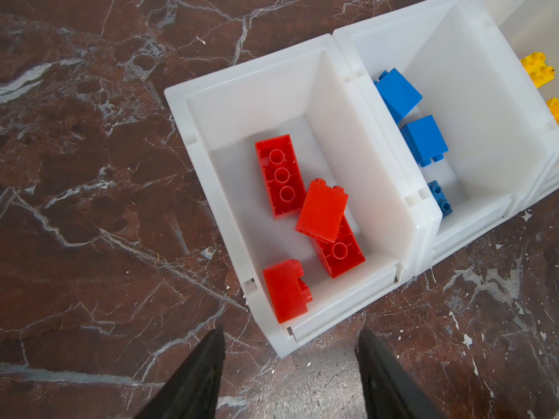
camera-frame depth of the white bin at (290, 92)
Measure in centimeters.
Close to 19.3 cm.
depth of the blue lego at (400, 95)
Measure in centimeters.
Close to 21.9 cm.
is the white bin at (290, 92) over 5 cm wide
Yes
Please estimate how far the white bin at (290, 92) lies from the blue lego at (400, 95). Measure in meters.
About 0.105 m apart.
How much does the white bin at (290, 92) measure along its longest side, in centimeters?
Roughly 18.3 cm.
